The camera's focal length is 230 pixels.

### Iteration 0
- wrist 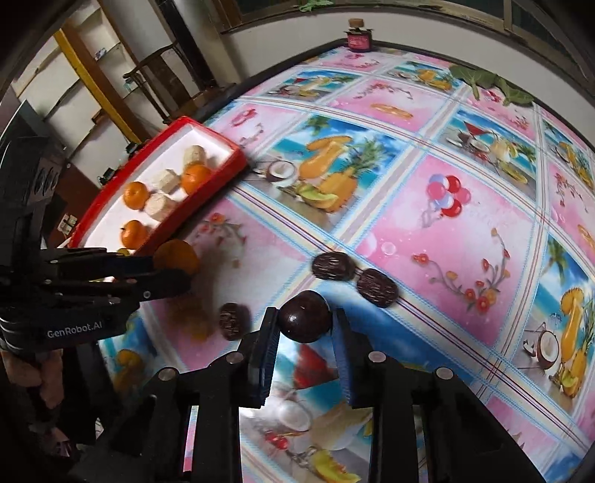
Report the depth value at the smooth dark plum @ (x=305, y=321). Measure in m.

Roughly 0.110 m from the viewpoint.


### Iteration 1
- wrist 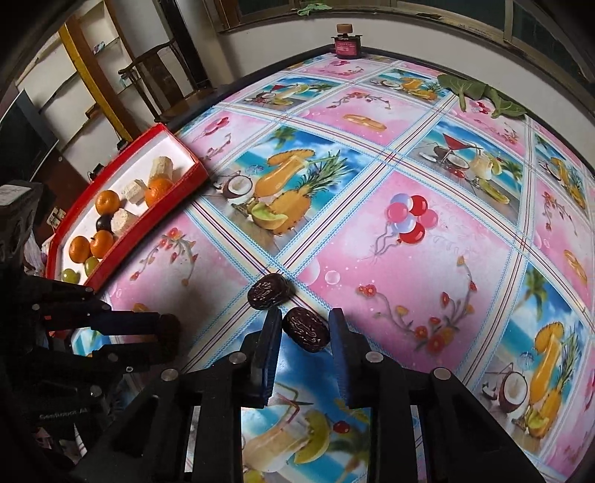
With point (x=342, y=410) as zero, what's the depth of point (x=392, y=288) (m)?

Point (x=392, y=288) is farther by 0.028 m.

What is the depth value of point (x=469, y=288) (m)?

0.126 m, roughly.

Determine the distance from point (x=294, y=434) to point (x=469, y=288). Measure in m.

~0.149 m

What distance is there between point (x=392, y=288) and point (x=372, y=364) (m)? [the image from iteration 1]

roughly 0.073 m

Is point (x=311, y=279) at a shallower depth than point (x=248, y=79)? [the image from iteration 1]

Yep.

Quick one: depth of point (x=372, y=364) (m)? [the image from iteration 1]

It's 0.075 m away.

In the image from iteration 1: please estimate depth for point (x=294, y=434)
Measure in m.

Looks like 0.107 m.

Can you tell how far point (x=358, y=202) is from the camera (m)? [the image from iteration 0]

I'd say 0.176 m.

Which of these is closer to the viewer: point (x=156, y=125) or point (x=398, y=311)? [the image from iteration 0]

Should be point (x=398, y=311).

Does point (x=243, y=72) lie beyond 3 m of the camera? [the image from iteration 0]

Nope.

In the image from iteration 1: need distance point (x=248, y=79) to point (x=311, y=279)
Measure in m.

It comes to 0.457 m.

